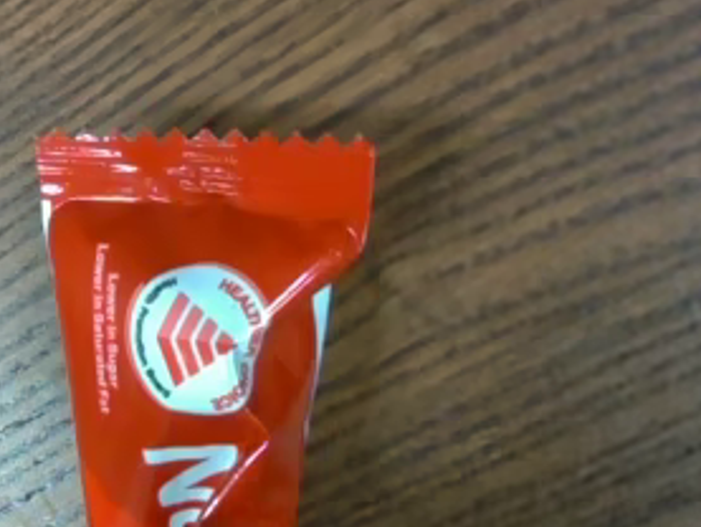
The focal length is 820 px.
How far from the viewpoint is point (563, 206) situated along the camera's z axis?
92mm

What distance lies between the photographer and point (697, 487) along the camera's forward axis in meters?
0.093

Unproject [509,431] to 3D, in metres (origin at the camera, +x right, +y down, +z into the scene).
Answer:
(0.017, 0.019, 0.094)

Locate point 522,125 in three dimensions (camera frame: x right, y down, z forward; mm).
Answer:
(18, -15, 92)

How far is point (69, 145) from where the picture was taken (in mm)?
86

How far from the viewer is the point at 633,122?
9.2cm

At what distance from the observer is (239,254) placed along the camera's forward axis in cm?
8.3

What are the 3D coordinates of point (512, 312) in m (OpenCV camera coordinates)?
(0.017, 0.005, 0.093)

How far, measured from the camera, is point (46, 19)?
0.095 metres

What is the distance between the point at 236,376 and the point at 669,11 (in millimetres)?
57

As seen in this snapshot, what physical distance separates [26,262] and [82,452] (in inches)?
1.00

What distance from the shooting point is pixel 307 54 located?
0.093 m

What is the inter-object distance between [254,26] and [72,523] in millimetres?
64

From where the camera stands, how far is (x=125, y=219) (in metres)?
0.084

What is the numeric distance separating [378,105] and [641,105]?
0.027 metres

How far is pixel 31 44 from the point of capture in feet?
0.313

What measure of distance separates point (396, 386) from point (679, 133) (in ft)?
0.129
